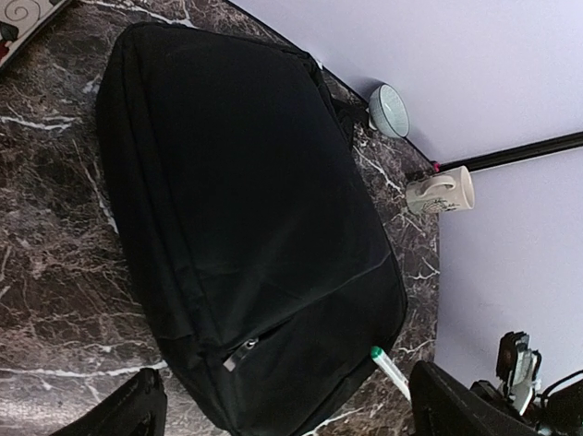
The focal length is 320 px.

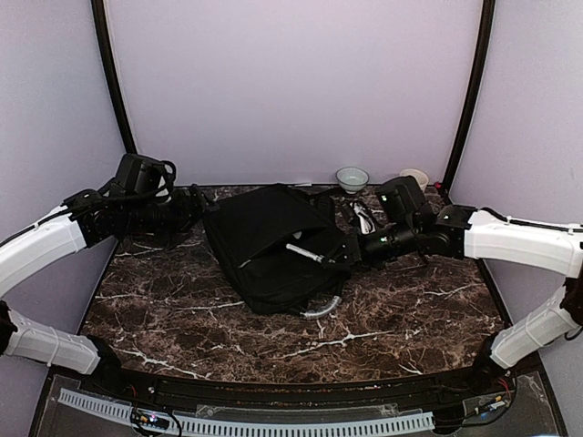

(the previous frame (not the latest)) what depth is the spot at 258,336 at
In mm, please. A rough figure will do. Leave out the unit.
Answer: 237
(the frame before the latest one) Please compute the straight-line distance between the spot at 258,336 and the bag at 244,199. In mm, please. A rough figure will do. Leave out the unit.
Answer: 109
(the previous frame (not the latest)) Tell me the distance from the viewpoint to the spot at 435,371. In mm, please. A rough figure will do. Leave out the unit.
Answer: 82
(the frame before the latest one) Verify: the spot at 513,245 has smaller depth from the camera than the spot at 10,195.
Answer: no
